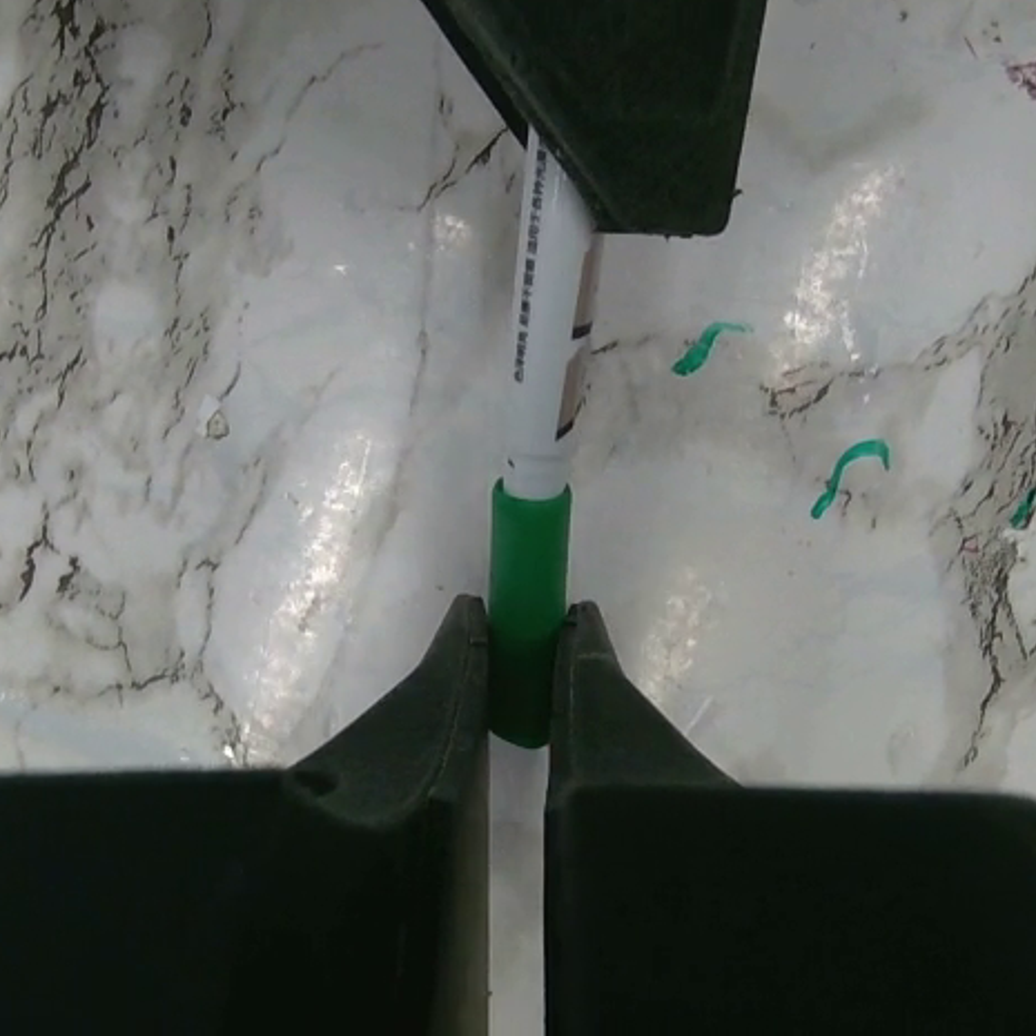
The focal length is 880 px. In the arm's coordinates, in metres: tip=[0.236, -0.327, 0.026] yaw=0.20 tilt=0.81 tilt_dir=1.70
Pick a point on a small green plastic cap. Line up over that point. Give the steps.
Small green plastic cap: at (526, 602)
Going straight down, the gripper lands at: (530, 611)
Offset right in the image ≈ -0.002 m
Offset up in the image ≈ 0.007 m
Image right, in the arm's axes = (cos(yaw), sin(yaw)) = (cos(0.20), sin(0.20)) = (0.980, 0.199)
Image up, in the arm's axes = (-sin(yaw), cos(yaw)) = (-0.199, 0.980)
Move = offset right * image right + offset up * image up = -0.002 * (0.980, 0.199) + 0.007 * (-0.199, 0.980) = (-0.003, 0.006) m
Target = tip + move = (0.236, -0.327) + (-0.003, 0.006) = (0.233, -0.321) m
Length of the move = sqrt((-0.003)^2 + 0.006^2) = 0.007 m
Lined up already (within 0.02 m)? 0.007 < 0.02, so yes
